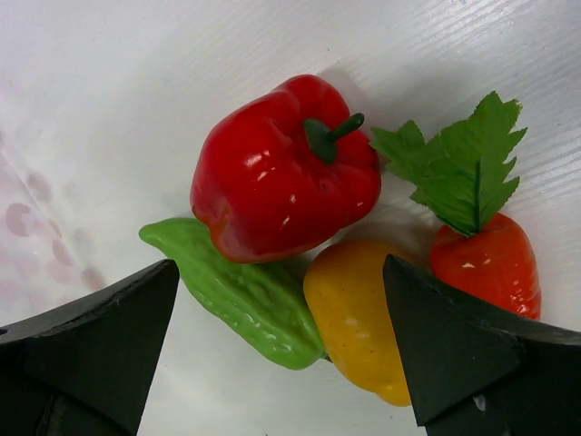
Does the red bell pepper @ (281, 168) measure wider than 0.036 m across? yes
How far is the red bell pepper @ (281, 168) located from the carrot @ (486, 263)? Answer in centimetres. ~9.6 cm
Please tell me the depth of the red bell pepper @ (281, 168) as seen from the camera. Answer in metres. ~0.136 m
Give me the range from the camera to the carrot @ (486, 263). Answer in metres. ~0.152 m
